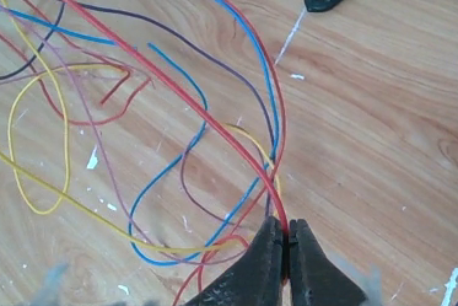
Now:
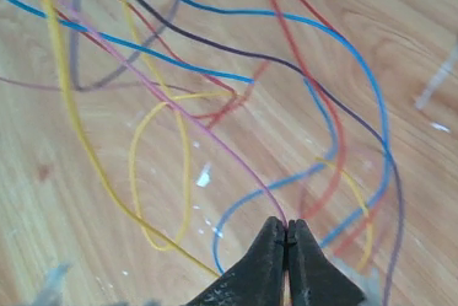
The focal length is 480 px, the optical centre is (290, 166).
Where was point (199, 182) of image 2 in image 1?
[88, 165]
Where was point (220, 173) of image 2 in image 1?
[108, 154]
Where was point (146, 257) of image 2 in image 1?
[44, 245]
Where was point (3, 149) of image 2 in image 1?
out of view
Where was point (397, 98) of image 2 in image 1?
[258, 58]
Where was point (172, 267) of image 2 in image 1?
[71, 248]
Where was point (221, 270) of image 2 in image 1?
[119, 240]
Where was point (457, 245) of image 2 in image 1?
[321, 170]
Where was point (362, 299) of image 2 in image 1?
on the gripper
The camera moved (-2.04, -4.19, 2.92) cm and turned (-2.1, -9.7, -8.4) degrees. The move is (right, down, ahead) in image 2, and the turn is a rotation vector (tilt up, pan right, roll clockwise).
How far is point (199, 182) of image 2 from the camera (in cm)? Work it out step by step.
Match in image 1: (88, 165)
Lens distortion: small
Without the rotation = (88, 165) rotated by (2.1, 9.7, 8.4) degrees = (181, 126)
Parallax in y = 126 - 182 = -56 px
Pixels from centre = 126 - 166 = -40 px
Depth = (focal length × move down - pixels from centre × move ahead) / parallax = (480 × (-4.19) - (-40) × 2.92) / (-56) = (-2011.2 - (-116.8)) / (-56) = -1894.4 / (-56) = 33.8 cm
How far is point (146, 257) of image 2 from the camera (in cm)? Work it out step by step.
Match in image 1: (44, 245)
Lens distortion: small
Without the rotation = (44, 245) rotated by (2.1, 9.7, 8.4) degrees = (133, 194)
Parallax in y = 194 - 257 = -63 px
Pixels from centre = 194 - 166 = 28 px
Depth = (focal length × move down - pixels from centre × move ahead) / parallax = (480 × (-4.19) - 28 × 2.92) / (-63) = (-2011.2 - 81.76) / (-63) = -2092.96 / (-63) = 33.2 cm
